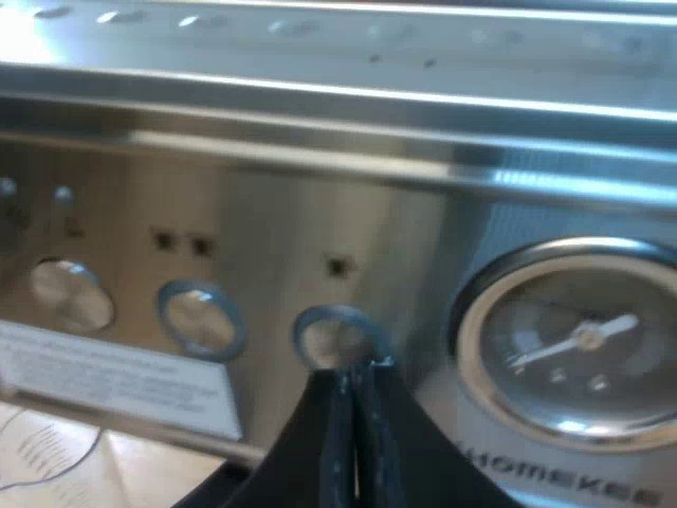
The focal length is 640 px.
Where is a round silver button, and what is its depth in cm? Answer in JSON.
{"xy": [65, 285], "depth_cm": 13.8}
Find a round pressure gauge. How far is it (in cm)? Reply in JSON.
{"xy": [563, 328], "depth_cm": 11.0}
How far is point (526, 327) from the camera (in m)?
0.112
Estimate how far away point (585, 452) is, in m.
0.121
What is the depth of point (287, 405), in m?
0.140
